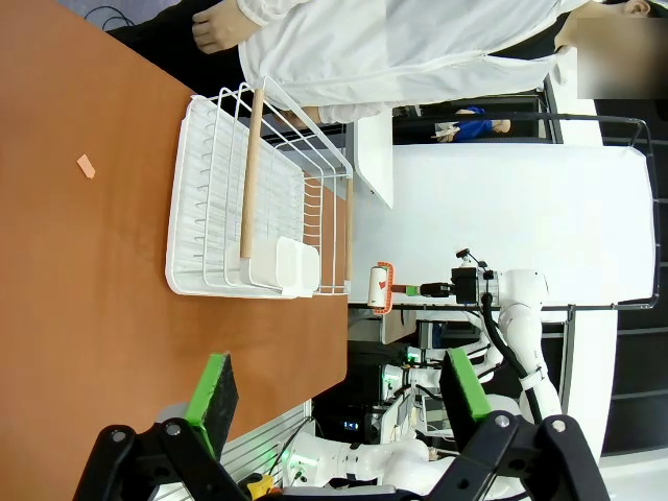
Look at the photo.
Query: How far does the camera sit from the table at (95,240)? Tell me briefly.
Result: It's roughly 0.37 m from the lens.
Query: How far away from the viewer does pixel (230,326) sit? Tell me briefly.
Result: Around 0.62 m.
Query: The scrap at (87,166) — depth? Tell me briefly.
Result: 0.35 m or so.
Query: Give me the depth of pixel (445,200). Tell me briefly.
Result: Looks like 1.79 m.
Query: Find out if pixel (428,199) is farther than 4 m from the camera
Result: no
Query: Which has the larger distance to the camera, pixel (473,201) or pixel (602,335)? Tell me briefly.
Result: My answer is pixel (602,335).
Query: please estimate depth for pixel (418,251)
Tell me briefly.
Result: Estimated at 1.81 m.
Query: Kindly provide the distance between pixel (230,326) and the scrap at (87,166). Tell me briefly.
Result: About 0.36 m.
